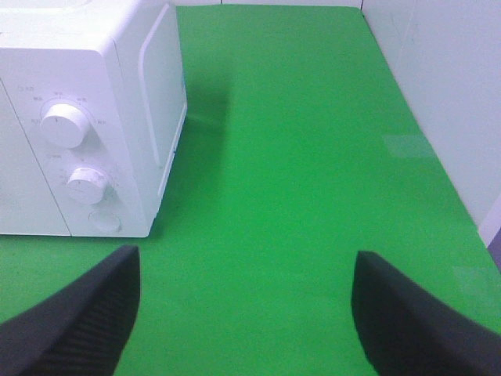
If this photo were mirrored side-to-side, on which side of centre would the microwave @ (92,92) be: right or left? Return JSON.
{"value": "right"}
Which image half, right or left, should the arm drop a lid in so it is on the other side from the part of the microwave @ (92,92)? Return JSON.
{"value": "right"}
